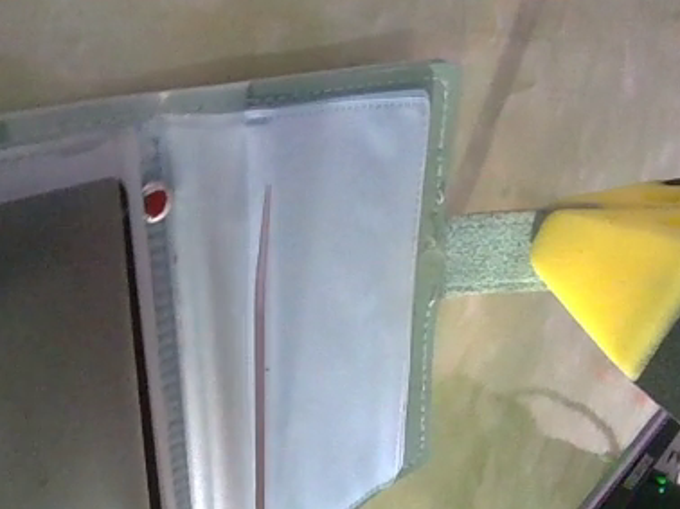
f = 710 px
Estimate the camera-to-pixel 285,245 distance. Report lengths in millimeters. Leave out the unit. 133
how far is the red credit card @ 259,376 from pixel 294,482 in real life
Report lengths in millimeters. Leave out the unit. 33
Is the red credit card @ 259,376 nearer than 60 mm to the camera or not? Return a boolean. false
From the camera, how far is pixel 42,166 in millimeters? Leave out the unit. 96
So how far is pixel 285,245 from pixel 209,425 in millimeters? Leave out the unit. 37
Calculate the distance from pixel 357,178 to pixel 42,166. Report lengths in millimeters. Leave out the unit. 64
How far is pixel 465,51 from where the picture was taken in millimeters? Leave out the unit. 183
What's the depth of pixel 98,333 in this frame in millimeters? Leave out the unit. 108
